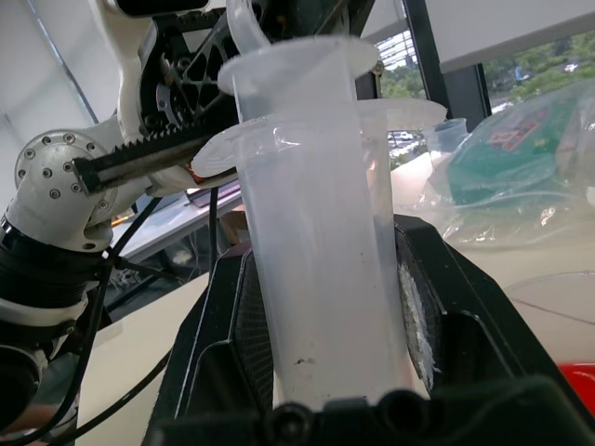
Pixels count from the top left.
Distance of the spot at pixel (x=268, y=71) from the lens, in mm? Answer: 77 millimeters, roughly.
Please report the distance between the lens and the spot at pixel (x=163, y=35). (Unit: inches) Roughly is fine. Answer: Estimated at 5 inches.
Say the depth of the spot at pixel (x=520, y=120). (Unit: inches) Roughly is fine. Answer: About 18 inches from the camera.
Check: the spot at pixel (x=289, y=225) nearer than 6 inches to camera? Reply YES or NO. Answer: YES
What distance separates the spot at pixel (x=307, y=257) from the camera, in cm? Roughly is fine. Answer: I'd estimate 8 centimeters.
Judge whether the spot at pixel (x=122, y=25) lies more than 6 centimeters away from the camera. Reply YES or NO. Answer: YES
